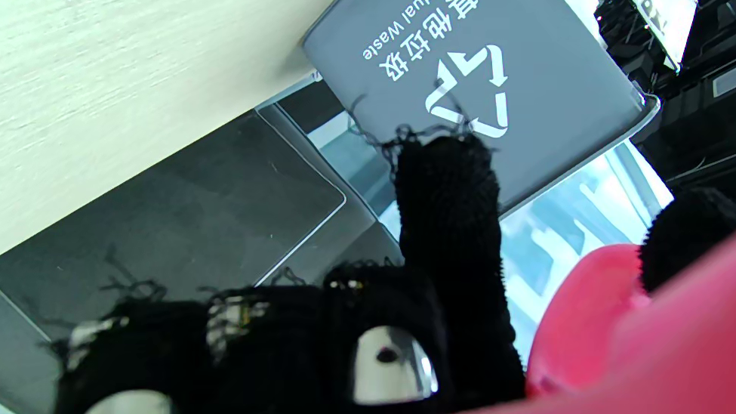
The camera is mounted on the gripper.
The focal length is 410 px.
The 3D distance between the spot at pixel <330, 147> and the spot at pixel <74, 4> comes to 42.4 cm.
From the viewpoint of this photo, the spot at pixel <429, 61> is 36.1 cm away.
Seen from the camera, the spot at pixel <74, 4> lies at a depth of 17.4 cm.
The spot at pixel <150, 201> sits 44.8 cm from the camera.
Relative to the spot at pixel <330, 147>, the spot at pixel <534, 217> is further back by 15.9 cm.
Seen from the camera, of the spot at pixel <627, 187> and the spot at pixel <40, 211> the further one is the spot at pixel <627, 187>.
The vector from the spot at pixel <429, 61> to the spot at pixel <40, 211> has a length of 31.4 cm.
